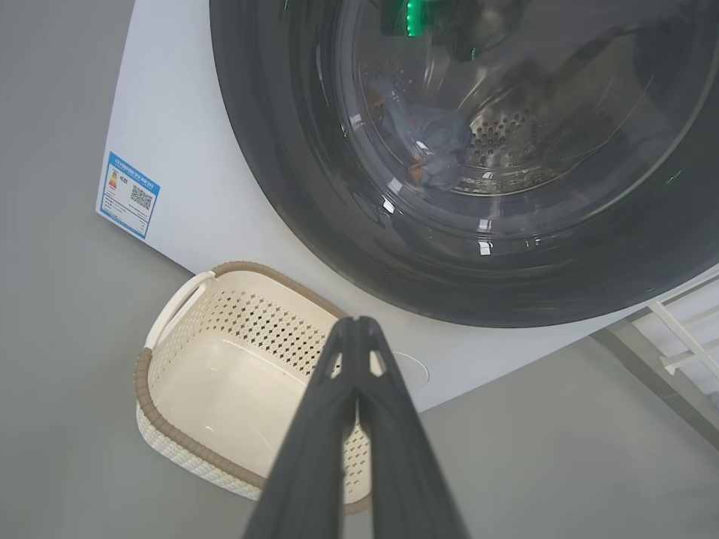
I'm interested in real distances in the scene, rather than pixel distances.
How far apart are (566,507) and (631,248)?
63.2 cm

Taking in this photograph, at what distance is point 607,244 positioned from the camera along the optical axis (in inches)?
12.64

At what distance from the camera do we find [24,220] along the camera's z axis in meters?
0.451

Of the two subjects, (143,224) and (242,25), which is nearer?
(242,25)

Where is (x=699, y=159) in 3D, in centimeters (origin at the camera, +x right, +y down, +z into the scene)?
(26.4, -8.5, 26.9)

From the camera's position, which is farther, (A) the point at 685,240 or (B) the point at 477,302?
(B) the point at 477,302

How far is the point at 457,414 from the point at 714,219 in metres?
0.514

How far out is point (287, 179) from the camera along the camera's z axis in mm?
347

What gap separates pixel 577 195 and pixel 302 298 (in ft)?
1.081

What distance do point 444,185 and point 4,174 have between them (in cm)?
56.3

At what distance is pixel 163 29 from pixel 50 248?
1.018ft

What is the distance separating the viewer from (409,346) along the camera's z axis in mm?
517

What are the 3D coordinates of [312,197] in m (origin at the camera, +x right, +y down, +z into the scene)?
(-0.045, -0.069, 0.355)

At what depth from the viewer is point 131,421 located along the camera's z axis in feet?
1.321

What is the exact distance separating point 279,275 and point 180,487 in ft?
0.823

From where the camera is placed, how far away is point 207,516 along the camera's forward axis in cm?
39.0

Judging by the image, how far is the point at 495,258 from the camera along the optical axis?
0.369 metres

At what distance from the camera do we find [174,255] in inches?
20.13

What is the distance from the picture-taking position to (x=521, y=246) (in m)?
0.362

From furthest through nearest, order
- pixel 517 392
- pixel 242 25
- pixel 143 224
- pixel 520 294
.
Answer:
1. pixel 517 392
2. pixel 143 224
3. pixel 520 294
4. pixel 242 25

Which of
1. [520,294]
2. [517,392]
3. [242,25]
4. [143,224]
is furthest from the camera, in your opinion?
[517,392]

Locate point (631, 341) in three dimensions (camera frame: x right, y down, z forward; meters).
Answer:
(1.030, 0.273, 1.362)

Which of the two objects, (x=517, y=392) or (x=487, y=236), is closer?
(x=487, y=236)
